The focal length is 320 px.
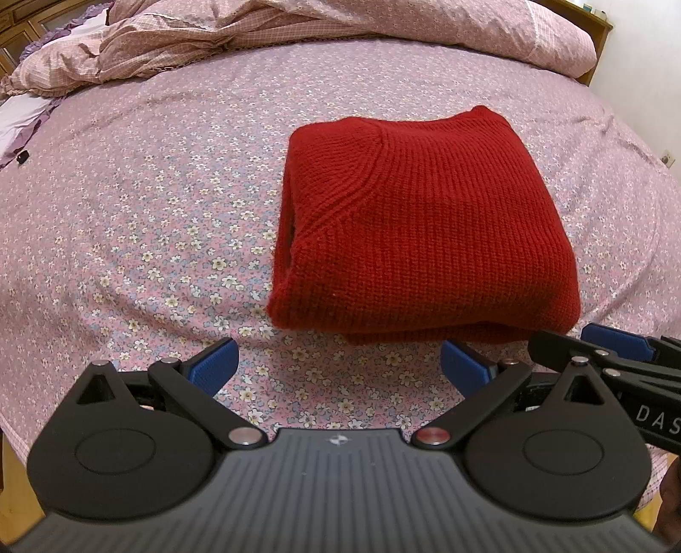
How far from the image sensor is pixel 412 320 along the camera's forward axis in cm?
16.2

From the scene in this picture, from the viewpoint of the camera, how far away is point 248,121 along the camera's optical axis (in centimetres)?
36.9

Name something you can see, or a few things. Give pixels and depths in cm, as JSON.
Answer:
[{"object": "floral pink bedsheet", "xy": [149, 220], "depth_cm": 26.4}, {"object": "red knit sweater", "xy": [425, 220], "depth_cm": 17.5}]

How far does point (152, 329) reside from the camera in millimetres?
213

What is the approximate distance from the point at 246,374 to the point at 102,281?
0.156 metres

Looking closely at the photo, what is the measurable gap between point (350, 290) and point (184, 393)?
9.8 cm

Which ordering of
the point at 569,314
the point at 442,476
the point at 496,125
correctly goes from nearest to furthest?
the point at 442,476 → the point at 569,314 → the point at 496,125

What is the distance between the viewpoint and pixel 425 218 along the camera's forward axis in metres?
0.175

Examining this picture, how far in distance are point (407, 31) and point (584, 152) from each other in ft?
1.587

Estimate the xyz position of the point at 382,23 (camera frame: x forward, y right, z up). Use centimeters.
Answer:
(56.1, 9.7, 55.5)

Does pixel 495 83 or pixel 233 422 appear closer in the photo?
pixel 233 422

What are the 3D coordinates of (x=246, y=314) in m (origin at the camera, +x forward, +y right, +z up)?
(0.223, -0.068, -0.034)

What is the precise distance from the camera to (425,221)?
17.5cm

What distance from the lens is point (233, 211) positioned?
0.276 m

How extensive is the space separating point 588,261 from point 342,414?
11.38 inches

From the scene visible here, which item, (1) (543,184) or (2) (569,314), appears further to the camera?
(1) (543,184)

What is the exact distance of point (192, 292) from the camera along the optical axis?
22.8 cm

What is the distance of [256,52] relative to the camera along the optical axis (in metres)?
0.548
